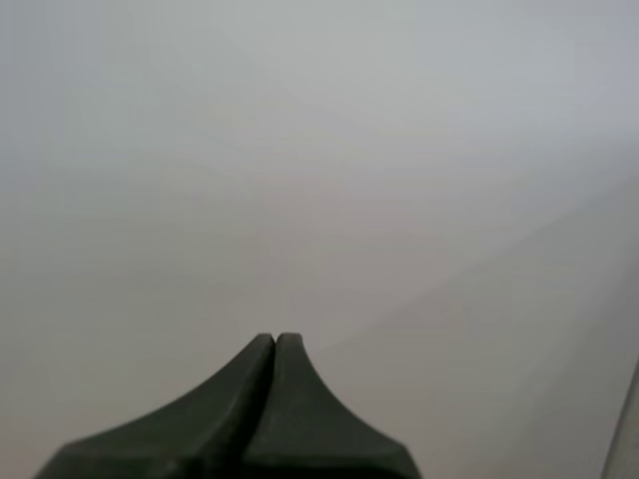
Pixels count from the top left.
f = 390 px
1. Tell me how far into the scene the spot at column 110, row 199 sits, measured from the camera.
441 millimeters
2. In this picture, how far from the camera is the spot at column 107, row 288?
474 millimeters
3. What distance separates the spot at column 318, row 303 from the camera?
475 millimeters
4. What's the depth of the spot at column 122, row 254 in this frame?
461 millimeters
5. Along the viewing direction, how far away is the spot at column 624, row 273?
465 millimeters
